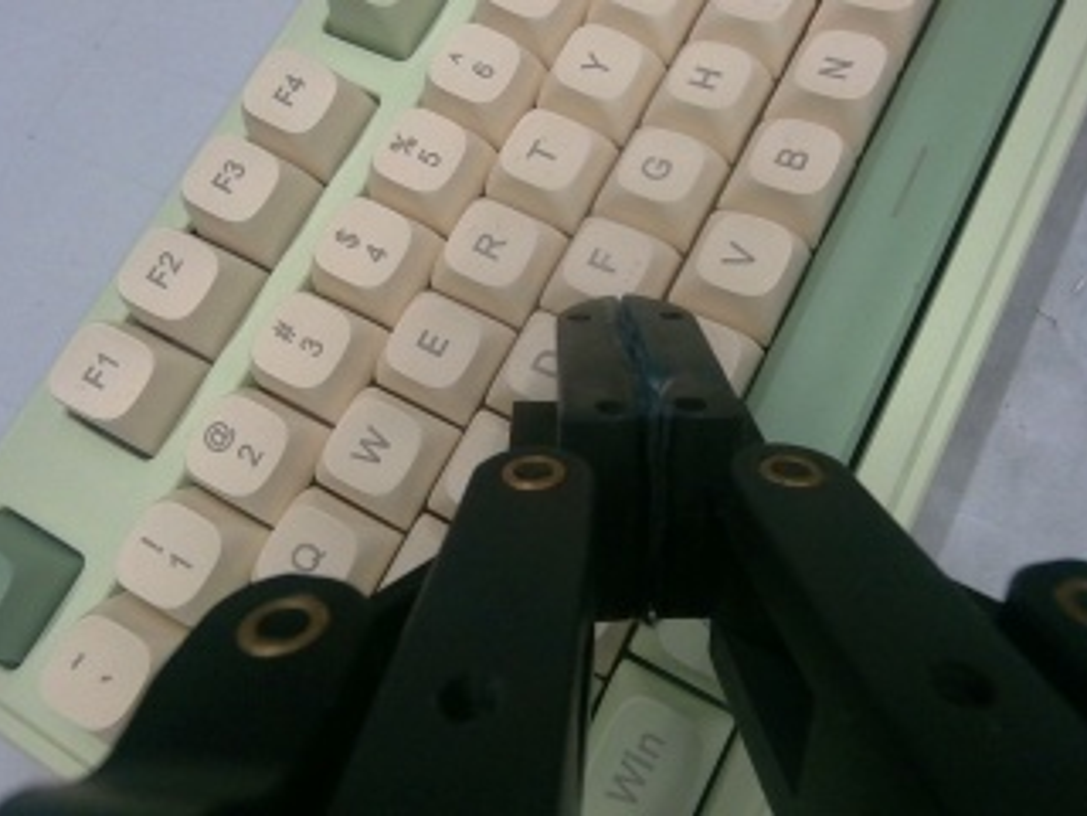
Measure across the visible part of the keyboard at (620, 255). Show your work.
Real span ≈ 19.2 cm
Endpoints: (2, 445), (1080, 114)
Span in pixels = sqrt((1080 - 2)^2 + (445 - 114)^2) = 1128 px
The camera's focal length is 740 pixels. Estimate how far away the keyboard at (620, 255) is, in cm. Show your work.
Depth = focal length * real span / span in pixels = 740 * 19.2 / 1128 = 12.6 cm
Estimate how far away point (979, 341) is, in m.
0.11
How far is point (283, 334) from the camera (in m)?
0.12
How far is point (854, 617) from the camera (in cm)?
5.8
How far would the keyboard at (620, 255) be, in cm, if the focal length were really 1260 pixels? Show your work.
Depth = focal length * real span / span in pixels = 1260 * 19.2 / 1128 = 21.4 cm
